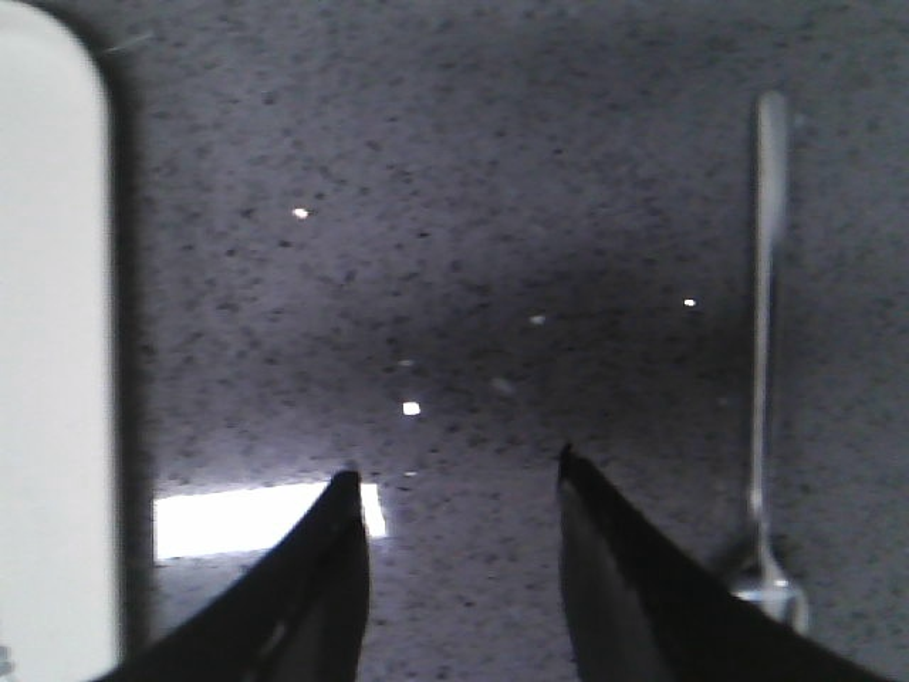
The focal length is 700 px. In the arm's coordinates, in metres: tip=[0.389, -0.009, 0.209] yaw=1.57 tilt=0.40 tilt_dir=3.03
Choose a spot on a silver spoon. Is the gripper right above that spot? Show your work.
Silver spoon: at (764, 313)
Going straight down, the gripper lands at: (451, 441)
Error right in the image ≈ 0.098 m
Error up in the image ≈ 0.037 m
Image right, in the arm's axes = (cos(yaw), sin(yaw)) = (cos(1.57), sin(1.57)) = (0.001, 1.000)
Image up, in the arm's axes = (-sin(yaw), cos(yaw)) = (-1.000, 0.001)
Move = error right × image right + error up × image up = 0.098 × (0.001, 1.000) + 0.037 × (-1.000, 0.001) = (-0.037, 0.098) m
Goal = tip + move = (0.389, -0.009) + (-0.037, 0.098) = (0.352, 0.089) m
Distance to move = √((-0.037)² + 0.098²) = 0.105 m
Lined up (within 0.02 m)? 0.105 ≥ 0.02, so no
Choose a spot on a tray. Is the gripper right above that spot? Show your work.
Tray: at (50, 357)
Going straight down, the gripper lands at: (451, 441)
Error right in the image ≈ -0.115 m
Error up in the image ≈ 0.029 m
Image right, in the arm's axes = (cos(yaw), sin(yaw)) = (cos(1.57), sin(1.57)) = (0.001, 1.000)
Image up, in the arm's axes = (-sin(yaw), cos(yaw)) = (-1.000, 0.001)
Move = error right × image right + error up × image up = -0.115 × (0.001, 1.000) + 0.029 × (-1.000, 0.001) = (-0.029, -0.115) m
Goal = tip + move = (0.389, -0.009) + (-0.029, -0.115) = (0.360, -0.124) m
Distance to move = √((-0.029)² + (-0.115)²) = 0.119 m
Lined up (within 0.02 m)? 0.119 ≥ 0.02, so no
